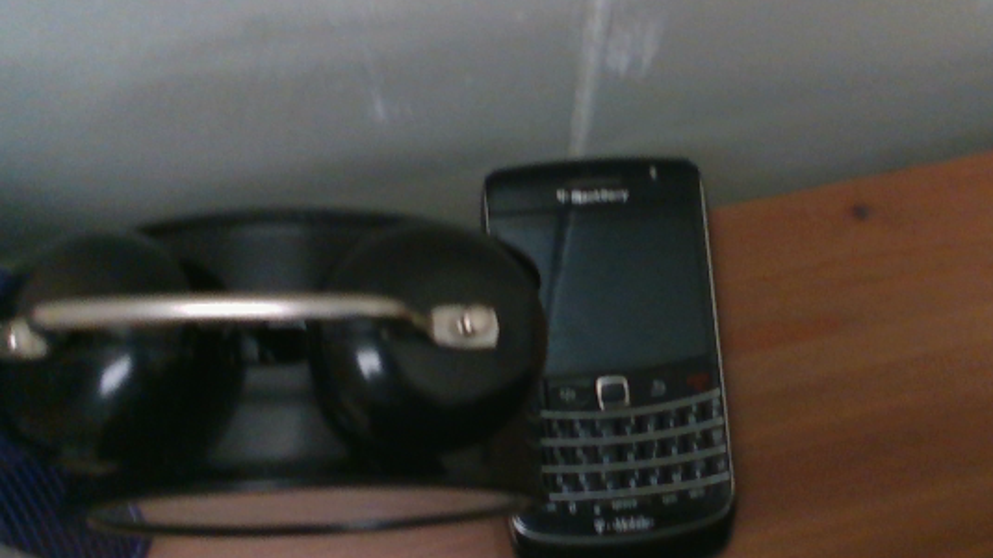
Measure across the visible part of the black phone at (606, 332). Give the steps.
True span ≈ 11.1 cm
Endpoints: (591, 162), (627, 553)
Apparent span = √((627 - 591)² + (553 - 162)²) = 393 px
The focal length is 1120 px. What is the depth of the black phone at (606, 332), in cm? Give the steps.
Distance = focal length · true span / apparent span = 1120 · 11.1 / 393 = 31.6 cm
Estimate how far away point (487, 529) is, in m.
0.32
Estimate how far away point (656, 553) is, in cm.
31.3
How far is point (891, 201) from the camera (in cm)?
34.6
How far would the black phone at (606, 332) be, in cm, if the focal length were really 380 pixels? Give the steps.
Distance = focal length · true span / apparent span = 380 · 11.1 / 393 = 10.7 cm
